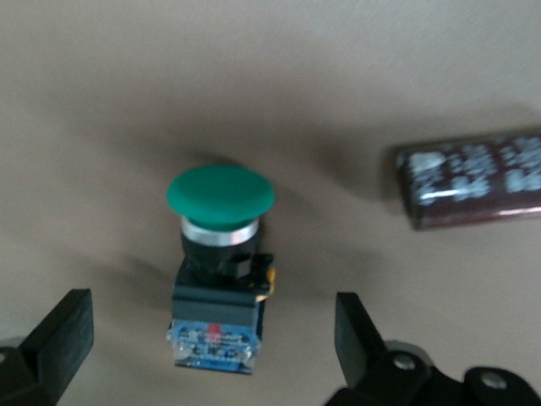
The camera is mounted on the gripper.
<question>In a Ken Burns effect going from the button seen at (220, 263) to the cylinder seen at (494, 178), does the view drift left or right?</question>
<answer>right</answer>
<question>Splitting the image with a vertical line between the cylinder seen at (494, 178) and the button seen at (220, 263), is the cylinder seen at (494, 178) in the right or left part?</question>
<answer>right</answer>
